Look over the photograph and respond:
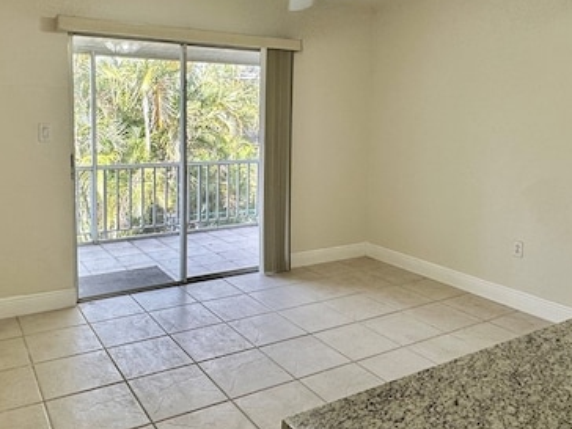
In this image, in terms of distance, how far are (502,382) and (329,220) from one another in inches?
139

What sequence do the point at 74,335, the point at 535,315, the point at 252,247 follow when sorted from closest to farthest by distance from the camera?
the point at 74,335 < the point at 535,315 < the point at 252,247

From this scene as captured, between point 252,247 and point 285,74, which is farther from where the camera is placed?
point 252,247

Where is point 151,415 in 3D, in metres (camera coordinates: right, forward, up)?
(-0.62, 2.27, -0.90)

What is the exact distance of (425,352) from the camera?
3.02 metres

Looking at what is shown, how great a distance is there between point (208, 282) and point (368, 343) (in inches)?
59.0

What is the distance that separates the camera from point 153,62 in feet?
15.9

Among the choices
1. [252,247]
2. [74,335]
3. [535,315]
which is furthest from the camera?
[252,247]

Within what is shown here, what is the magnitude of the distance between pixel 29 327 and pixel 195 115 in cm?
305

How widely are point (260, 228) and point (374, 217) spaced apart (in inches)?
46.8

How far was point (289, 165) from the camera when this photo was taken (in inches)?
166

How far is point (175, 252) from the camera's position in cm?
497

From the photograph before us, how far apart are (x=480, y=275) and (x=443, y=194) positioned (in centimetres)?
68

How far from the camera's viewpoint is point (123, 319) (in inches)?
128

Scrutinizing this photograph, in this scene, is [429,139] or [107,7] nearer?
[107,7]

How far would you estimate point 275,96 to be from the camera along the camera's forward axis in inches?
157

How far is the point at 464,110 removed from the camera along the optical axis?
385 centimetres

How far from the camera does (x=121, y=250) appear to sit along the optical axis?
496cm

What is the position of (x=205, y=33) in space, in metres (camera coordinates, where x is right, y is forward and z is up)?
(-0.61, 3.50, 1.36)

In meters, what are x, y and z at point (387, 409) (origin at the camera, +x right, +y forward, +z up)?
(0.18, 0.98, -0.36)

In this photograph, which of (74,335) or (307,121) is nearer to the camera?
(74,335)

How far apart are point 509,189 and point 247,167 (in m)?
3.17

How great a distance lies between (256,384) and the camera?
2.58 m
